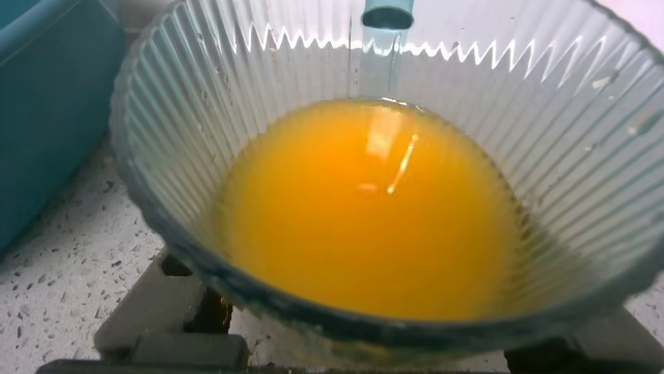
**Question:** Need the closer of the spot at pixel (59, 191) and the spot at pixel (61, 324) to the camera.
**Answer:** The spot at pixel (61, 324)

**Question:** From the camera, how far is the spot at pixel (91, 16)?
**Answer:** 13.5 cm

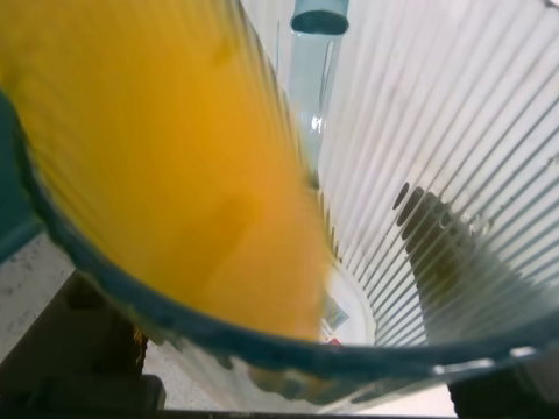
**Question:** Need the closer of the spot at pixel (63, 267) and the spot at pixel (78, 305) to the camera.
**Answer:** The spot at pixel (78, 305)

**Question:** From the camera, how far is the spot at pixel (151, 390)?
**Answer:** 6.1 cm

